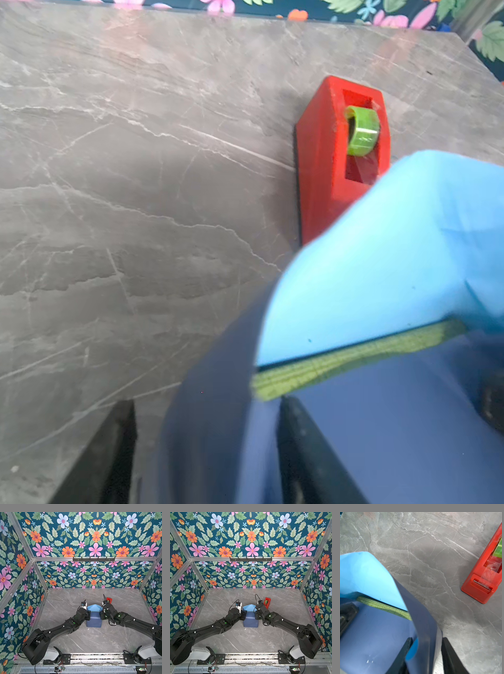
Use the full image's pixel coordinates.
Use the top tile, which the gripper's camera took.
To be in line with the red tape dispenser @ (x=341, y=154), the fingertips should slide 4 in to the right.
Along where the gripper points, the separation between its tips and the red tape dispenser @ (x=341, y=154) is 8 in.
